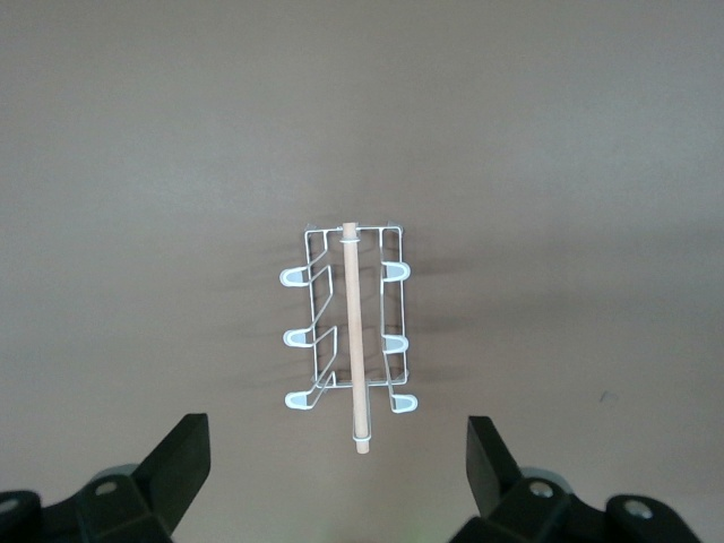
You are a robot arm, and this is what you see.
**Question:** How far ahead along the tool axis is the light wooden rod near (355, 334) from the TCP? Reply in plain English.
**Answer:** Depth-wise, along the approach, the light wooden rod near (355, 334) lies in front of the fingers by 287 millimeters.

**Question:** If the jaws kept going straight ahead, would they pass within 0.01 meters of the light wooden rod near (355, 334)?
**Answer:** no

